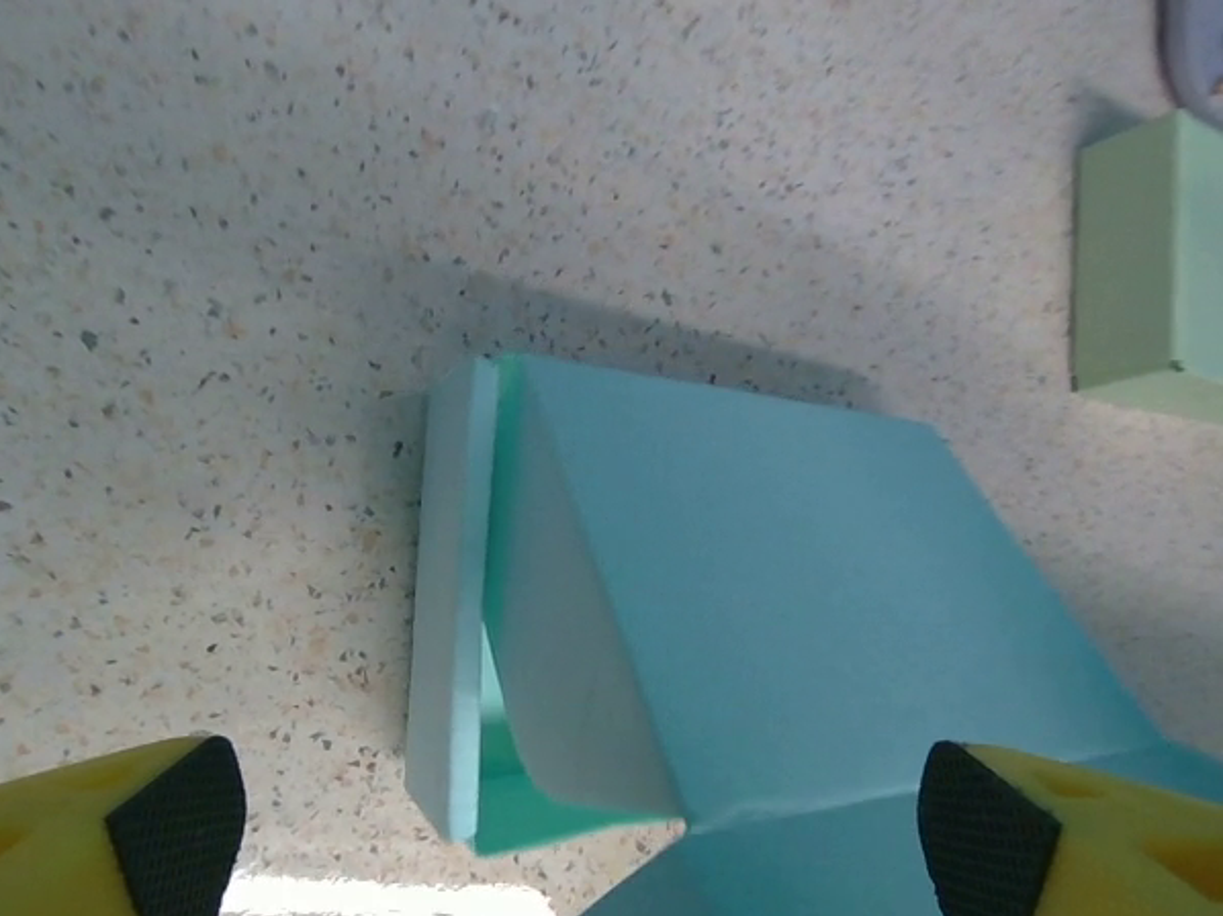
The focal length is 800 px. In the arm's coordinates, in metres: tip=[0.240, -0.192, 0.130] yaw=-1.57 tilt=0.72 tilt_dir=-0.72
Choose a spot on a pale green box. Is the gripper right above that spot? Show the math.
Pale green box: pixel (1148, 281)
Where the gripper would land: (341, 644)
Offset right in the picture ~ 0.304 m
Offset up in the picture ~ 0.128 m
Picture right, in the arm's axes = (cos(yaw), sin(yaw)) = (cos(-1.57), sin(-1.57)) = (0.001, -1.000)
Picture up, in the arm's axes = (-sin(yaw), cos(yaw)) = (1.000, 0.001)
Move = offset right * picture right + offset up * picture up = 0.304 * (0.001, -1.000) + 0.128 * (1.000, 0.001) = (0.128, -0.304) m
New position = tip + move = (0.240, -0.192) + (0.128, -0.304) = (0.368, -0.496) m
Length of the move = sqrt(0.128**2 + (-0.304)**2) = 0.330 m
Lined up (within 0.02 m)? 0.330 >= 0.02, so no
